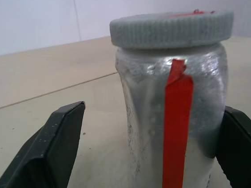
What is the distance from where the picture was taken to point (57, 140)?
0.208 feet

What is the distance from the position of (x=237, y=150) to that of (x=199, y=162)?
0.60 inches

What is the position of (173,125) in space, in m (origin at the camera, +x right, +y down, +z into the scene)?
(0.017, 0.011, 0.064)

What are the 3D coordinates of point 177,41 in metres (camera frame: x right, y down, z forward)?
(0.017, -0.017, 0.058)

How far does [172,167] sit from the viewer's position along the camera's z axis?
70mm

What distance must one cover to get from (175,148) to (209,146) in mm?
18

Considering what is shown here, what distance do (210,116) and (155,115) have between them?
0.024m

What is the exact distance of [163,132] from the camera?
0.065m

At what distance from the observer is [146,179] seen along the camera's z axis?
77 millimetres

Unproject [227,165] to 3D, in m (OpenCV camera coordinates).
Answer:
(0.044, 0.031, 0.074)

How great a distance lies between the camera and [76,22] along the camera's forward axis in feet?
2.039

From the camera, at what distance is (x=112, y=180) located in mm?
116

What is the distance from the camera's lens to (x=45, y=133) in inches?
2.54

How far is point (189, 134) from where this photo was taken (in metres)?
0.067

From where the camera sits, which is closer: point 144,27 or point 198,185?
point 144,27

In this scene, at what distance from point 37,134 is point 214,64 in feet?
0.227

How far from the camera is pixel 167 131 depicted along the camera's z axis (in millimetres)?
65

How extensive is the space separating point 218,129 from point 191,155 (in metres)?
0.017

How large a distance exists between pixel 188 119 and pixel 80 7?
65.6 cm
